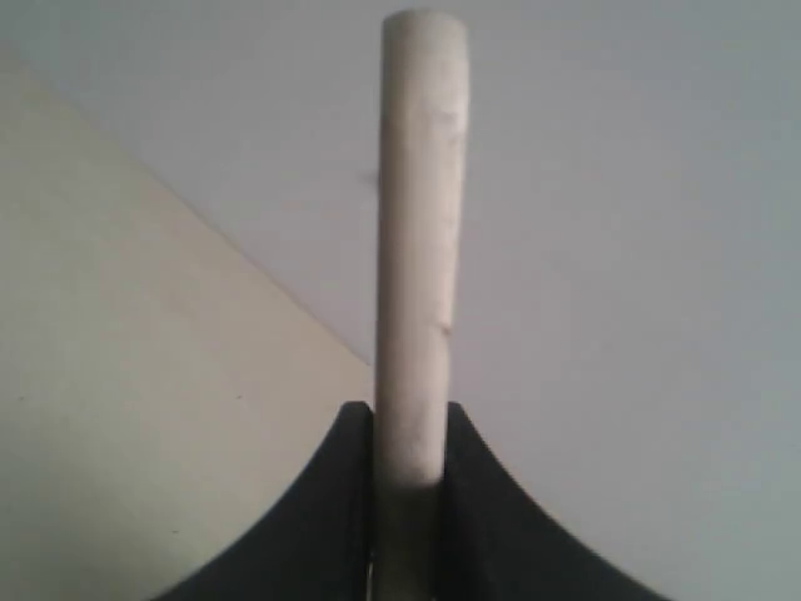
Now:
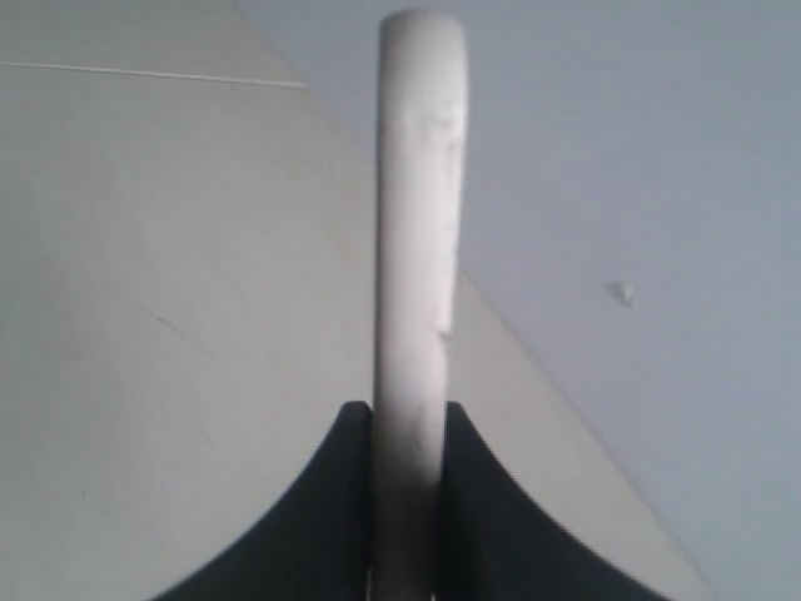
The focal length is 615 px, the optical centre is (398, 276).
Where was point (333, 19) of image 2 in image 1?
out of view
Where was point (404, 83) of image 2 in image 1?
moved
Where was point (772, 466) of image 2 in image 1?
[591, 336]
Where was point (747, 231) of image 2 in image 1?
[517, 26]
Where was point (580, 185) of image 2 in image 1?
[307, 23]
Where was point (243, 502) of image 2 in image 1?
out of view
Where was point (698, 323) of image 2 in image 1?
[477, 172]
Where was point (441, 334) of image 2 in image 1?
moved
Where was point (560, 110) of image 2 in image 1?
out of view
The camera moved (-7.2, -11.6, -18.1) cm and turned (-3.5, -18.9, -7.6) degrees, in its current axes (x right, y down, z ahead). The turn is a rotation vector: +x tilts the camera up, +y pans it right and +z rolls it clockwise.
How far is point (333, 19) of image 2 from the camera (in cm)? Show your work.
Same point in image 1: out of view, so can't triangulate
Depth by eye ≈ 85.2 cm
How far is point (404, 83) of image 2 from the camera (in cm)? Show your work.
Same point in image 1: it moved, so can't triangulate
Depth by eye ≈ 7.6 cm
